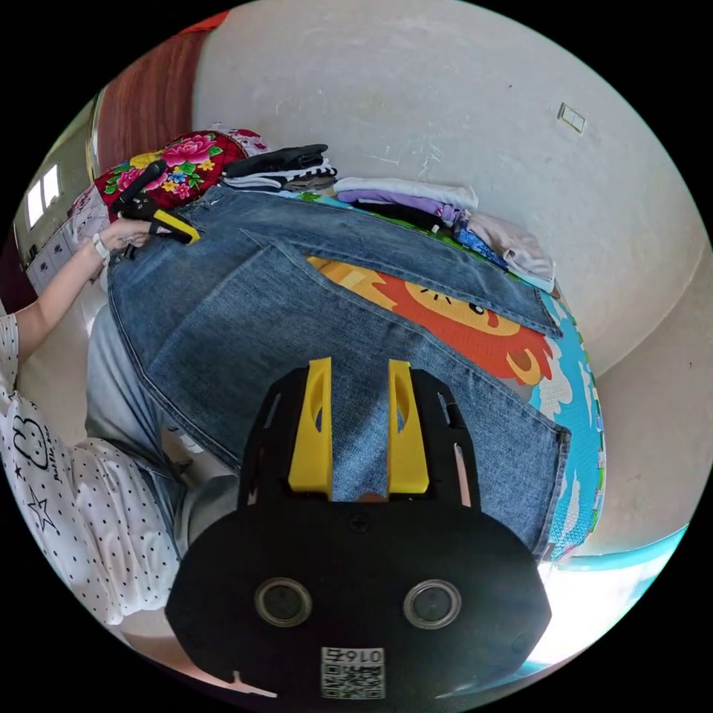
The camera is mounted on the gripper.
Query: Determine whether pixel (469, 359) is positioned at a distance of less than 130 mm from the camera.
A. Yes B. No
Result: B. No
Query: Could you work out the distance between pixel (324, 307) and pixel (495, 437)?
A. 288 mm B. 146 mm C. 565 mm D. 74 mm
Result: A. 288 mm
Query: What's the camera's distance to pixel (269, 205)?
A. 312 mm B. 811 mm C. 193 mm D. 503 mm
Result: D. 503 mm
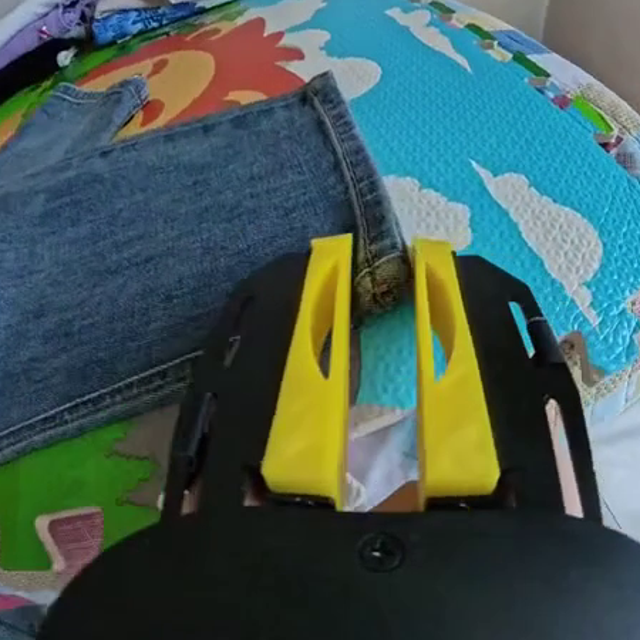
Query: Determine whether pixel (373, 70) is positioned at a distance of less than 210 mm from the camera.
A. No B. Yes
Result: A. No
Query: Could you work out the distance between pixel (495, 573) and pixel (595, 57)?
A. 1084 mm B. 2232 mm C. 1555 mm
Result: C. 1555 mm
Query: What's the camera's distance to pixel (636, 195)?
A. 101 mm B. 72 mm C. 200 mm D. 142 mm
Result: C. 200 mm
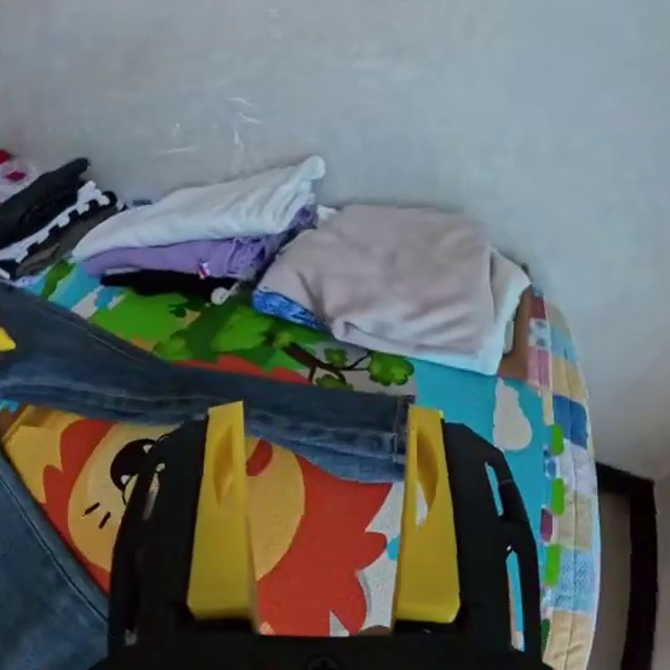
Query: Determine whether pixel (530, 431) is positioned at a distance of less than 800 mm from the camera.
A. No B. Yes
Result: B. Yes
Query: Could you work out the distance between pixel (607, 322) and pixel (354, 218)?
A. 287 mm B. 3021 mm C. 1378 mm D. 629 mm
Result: D. 629 mm
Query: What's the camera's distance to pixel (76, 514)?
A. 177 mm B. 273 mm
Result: B. 273 mm
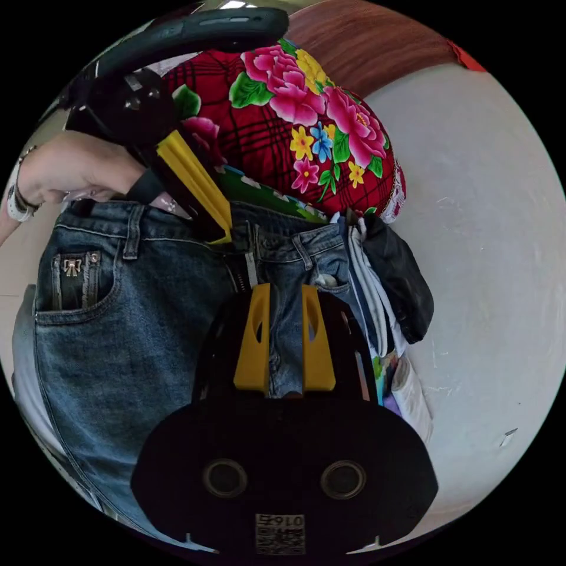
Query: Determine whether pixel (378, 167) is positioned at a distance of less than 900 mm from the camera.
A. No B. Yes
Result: B. Yes
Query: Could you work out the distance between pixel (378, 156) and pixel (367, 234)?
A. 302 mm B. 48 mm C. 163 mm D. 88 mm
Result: A. 302 mm
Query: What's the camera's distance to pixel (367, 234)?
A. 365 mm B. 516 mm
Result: A. 365 mm
